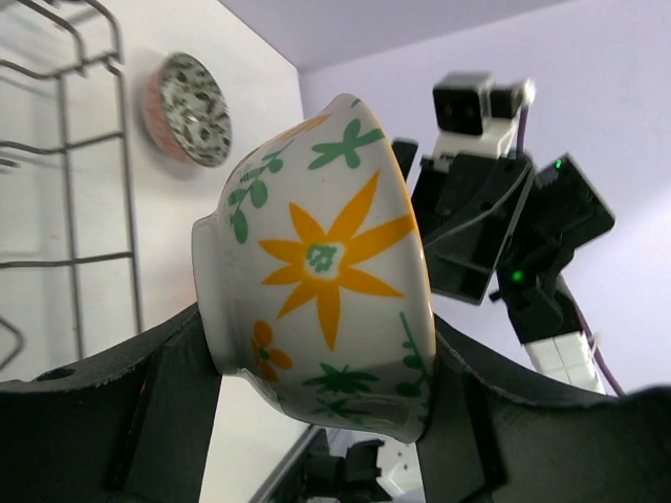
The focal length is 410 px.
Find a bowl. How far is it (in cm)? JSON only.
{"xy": [312, 292], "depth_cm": 9.6}
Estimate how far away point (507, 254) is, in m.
0.36
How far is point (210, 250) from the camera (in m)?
0.11
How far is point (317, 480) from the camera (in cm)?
64.8
